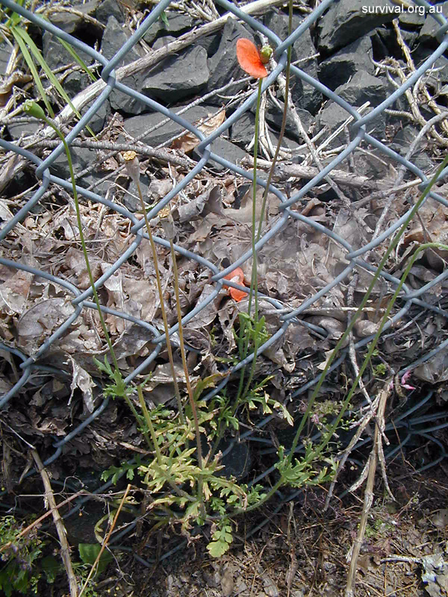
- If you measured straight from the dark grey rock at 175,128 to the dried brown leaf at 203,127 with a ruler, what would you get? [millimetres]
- About 20 mm.
